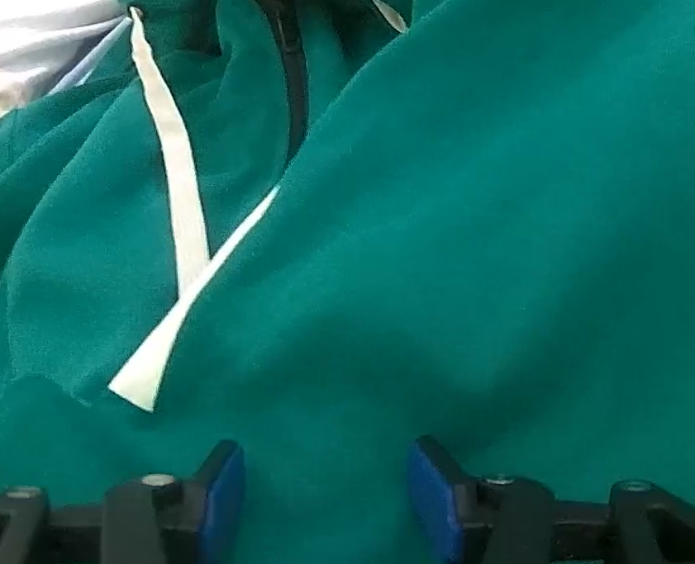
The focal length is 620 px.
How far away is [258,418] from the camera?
139 mm

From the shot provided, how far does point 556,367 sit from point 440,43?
0.13 metres

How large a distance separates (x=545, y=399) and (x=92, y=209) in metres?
0.22

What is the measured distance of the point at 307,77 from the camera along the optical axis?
1.047ft

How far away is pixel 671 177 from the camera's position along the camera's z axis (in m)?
0.15

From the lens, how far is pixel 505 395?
0.15 metres

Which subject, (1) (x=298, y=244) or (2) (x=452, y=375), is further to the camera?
(1) (x=298, y=244)

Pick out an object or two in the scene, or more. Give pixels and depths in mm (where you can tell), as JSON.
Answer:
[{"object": "green hoodie", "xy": [521, 228]}, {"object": "patchwork bedspread", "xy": [1, 46], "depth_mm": 455}]

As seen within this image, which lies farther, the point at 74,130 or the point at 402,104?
the point at 74,130

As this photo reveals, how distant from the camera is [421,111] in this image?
0.21m

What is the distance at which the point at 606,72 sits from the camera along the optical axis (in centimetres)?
18.6

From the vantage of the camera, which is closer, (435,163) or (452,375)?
(452,375)

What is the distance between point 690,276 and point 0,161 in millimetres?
357

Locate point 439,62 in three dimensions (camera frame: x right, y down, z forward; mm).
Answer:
(34, -80, 213)

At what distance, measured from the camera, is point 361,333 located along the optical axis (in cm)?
14.5

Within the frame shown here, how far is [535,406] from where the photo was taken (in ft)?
0.49

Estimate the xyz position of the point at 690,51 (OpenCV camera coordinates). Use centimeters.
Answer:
(10.9, -7.5, 16.5)
